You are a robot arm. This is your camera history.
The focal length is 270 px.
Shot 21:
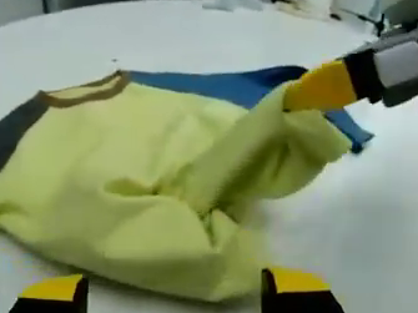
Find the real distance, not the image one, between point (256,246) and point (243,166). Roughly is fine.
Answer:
roughly 67 millimetres
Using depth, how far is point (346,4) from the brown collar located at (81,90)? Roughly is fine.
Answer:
Straight line: 4914 millimetres.
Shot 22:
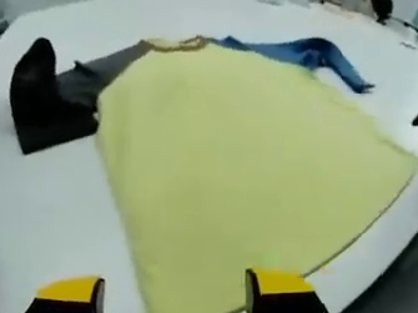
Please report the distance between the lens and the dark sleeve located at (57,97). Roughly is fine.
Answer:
About 254 millimetres.
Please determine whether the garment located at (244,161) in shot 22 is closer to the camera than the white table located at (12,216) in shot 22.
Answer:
no
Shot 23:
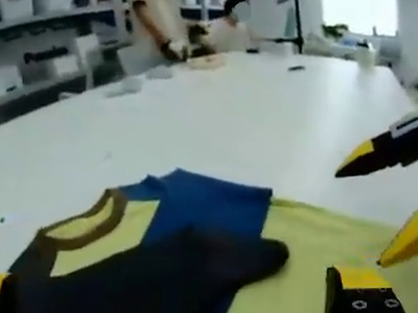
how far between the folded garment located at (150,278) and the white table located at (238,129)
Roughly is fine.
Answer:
It's about 384 millimetres.
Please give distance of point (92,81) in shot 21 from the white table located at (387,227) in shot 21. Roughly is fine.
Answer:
~421 millimetres
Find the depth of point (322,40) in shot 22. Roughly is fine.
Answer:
About 506 millimetres.
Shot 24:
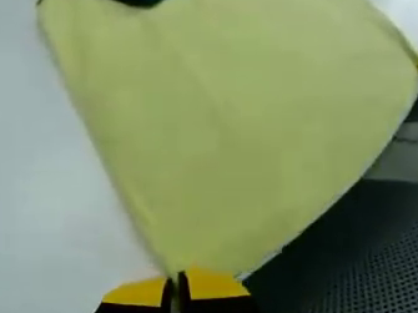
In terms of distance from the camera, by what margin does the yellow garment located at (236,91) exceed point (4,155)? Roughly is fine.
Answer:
Depth difference is 43 millimetres.
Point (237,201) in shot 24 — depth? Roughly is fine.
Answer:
About 141 millimetres.
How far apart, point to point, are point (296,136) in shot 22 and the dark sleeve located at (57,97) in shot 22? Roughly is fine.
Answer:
That's roughly 268 millimetres.
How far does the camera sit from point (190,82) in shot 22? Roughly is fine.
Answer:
Its depth is about 343 millimetres.
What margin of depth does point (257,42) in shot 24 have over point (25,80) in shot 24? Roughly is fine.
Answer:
About 45 millimetres further away.
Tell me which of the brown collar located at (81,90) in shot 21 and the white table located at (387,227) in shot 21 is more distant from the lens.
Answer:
The more distant is the brown collar.
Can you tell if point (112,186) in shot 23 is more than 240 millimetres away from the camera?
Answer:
yes
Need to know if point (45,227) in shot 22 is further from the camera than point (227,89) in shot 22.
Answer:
no
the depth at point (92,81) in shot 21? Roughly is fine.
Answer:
Approximately 348 millimetres.
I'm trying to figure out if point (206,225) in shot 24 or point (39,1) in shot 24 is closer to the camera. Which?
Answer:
Should be point (206,225) in shot 24.
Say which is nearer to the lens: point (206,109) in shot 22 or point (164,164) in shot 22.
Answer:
Point (164,164) in shot 22 is nearer.
